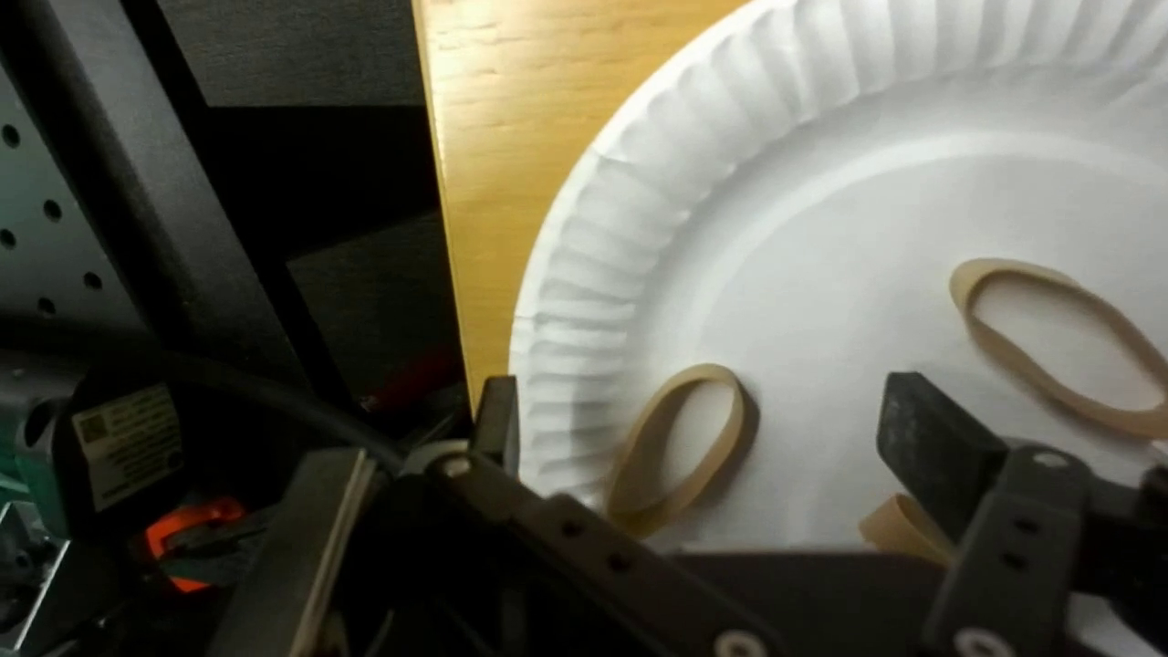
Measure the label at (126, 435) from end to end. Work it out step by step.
True span ≈ 2.8 cm
Edge pixels: (114, 400), (144, 486)
Apparent span = √((144 - 114)² + (486 - 400)²) = 91 px
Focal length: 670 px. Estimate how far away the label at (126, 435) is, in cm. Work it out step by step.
Depth = focal length × true span / apparent span = 670 × 2.8 / 91 = 20.6 cm
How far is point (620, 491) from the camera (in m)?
0.197
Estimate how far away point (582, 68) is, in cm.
17.0
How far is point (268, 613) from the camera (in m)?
0.082
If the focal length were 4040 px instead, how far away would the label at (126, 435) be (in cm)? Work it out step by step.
Depth = focal length × true span / apparent span = 4040 × 2.8 / 91 = 124.3 cm
